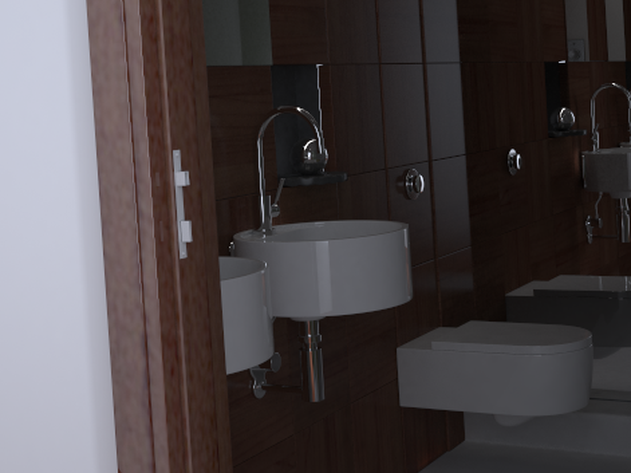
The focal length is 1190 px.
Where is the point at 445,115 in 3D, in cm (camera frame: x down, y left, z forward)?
(-40, -43, 396)

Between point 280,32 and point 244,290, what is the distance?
43.4 inches

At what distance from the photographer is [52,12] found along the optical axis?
1.57m

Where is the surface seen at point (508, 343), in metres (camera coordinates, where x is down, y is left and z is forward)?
(0.31, -0.56, 3.49)

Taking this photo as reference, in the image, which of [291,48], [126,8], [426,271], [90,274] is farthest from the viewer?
[426,271]

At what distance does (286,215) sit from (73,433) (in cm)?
150

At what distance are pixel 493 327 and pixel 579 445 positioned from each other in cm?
51

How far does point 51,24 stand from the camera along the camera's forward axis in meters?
1.57

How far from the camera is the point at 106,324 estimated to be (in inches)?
62.5

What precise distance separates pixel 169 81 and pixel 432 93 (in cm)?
247

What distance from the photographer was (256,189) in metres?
2.96

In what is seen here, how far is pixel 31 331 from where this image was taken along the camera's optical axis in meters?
1.65

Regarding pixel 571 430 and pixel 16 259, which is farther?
pixel 571 430

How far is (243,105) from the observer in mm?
2899

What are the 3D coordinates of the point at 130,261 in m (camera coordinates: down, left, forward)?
(0.03, 0.23, 1.49)

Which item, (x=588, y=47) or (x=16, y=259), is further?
(x=588, y=47)

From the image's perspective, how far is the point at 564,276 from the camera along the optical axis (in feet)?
13.1

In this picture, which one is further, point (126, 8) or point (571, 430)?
point (571, 430)

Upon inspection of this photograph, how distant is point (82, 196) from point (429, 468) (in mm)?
2459

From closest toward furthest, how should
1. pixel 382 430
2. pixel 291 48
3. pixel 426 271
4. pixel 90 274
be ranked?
pixel 90 274, pixel 291 48, pixel 382 430, pixel 426 271

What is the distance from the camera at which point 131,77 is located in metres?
1.45

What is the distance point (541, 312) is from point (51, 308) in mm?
2682

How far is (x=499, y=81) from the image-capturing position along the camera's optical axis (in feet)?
13.2
